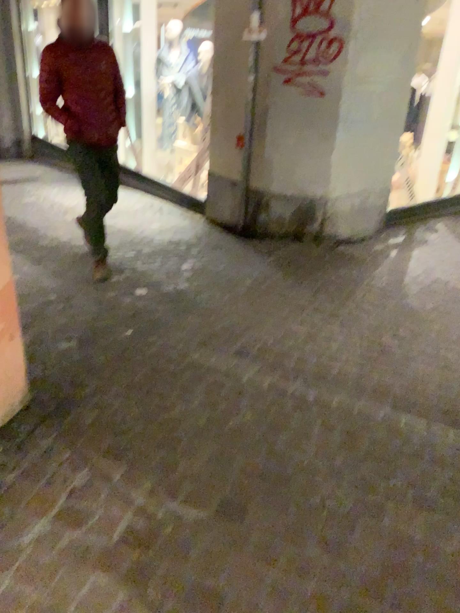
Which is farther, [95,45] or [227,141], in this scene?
[227,141]

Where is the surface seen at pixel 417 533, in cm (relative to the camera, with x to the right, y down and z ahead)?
(61, 77, 163)

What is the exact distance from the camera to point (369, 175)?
15.4 ft

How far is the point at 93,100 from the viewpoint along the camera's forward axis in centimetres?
340

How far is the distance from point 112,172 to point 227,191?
150cm

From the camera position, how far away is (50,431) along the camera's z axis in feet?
6.36

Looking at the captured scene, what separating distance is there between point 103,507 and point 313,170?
3.52m

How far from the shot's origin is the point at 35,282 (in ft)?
11.4

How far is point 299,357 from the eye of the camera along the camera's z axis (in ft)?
8.80

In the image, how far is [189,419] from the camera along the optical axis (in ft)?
6.84

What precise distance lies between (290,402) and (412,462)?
1.86ft

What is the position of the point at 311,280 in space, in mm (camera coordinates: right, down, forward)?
(618, -147, 3756)

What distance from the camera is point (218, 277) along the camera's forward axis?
3.67m

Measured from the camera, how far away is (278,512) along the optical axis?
1666 mm

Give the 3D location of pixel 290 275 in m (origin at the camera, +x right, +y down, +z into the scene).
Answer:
(0.46, -0.19, 3.81)

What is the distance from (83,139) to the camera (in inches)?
136

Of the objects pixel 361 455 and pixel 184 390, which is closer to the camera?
pixel 361 455

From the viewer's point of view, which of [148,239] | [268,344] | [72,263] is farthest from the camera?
[148,239]

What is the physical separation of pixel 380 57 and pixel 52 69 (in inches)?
104

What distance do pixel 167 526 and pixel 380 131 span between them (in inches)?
159

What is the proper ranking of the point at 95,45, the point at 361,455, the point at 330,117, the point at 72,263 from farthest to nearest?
the point at 330,117, the point at 72,263, the point at 95,45, the point at 361,455

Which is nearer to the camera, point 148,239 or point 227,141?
point 148,239

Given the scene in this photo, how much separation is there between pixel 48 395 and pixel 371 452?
1.37m
